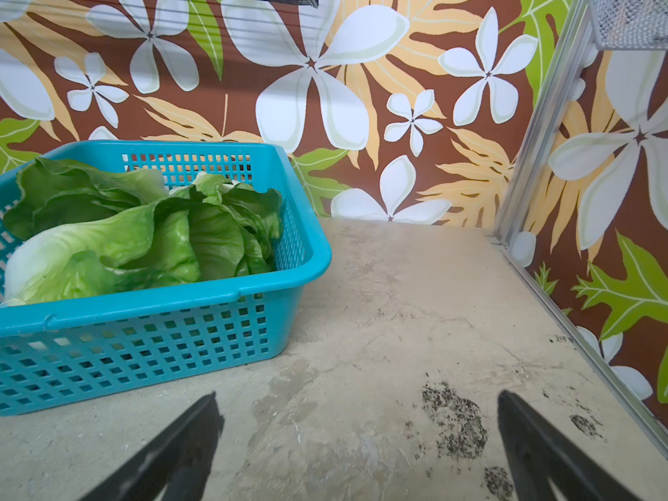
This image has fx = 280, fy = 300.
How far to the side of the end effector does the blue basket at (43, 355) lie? With respect to the gripper tips, the lateral displacement of the blue basket at (43, 355) is 7.1in to the left.
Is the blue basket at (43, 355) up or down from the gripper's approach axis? In gripper coordinates, the vertical direction toward the blue basket at (43, 355) is down.
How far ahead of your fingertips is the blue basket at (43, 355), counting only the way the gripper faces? Measured along the approach axis, the fingertips are short of the blue basket at (43, 355) by 2.1in.
